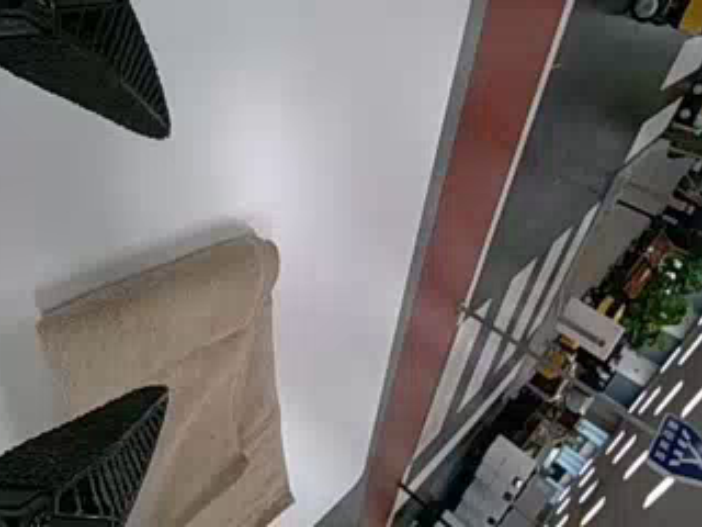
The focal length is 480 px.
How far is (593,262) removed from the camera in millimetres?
6923

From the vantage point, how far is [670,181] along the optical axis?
7794 millimetres

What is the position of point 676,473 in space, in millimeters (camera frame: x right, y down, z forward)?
(1783, 1149, 2546)

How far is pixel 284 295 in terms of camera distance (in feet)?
1.558

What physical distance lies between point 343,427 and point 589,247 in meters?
6.117

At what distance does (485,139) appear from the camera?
8.388ft

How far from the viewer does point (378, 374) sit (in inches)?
30.91

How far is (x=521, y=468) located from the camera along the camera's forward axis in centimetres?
704.3

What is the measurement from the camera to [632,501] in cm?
590.3

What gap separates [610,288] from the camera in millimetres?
8399

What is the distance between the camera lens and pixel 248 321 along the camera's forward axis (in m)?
0.429

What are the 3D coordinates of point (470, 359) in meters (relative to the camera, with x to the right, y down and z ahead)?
(1.148, 0.918, 4.547)

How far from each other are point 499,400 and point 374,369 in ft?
21.978

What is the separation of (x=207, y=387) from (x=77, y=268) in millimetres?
182

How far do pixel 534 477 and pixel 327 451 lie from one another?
8.056 m

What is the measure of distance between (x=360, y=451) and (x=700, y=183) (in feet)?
29.766

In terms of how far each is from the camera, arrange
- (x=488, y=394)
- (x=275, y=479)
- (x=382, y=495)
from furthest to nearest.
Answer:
(x=488, y=394)
(x=382, y=495)
(x=275, y=479)

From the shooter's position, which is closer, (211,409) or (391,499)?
(211,409)

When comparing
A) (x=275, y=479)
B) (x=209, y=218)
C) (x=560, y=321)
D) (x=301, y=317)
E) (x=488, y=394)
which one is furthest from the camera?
(x=560, y=321)

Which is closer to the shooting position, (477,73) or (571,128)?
(477,73)

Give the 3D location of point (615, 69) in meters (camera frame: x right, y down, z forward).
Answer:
(2.031, -1.494, 3.580)

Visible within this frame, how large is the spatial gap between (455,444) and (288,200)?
6.242 meters
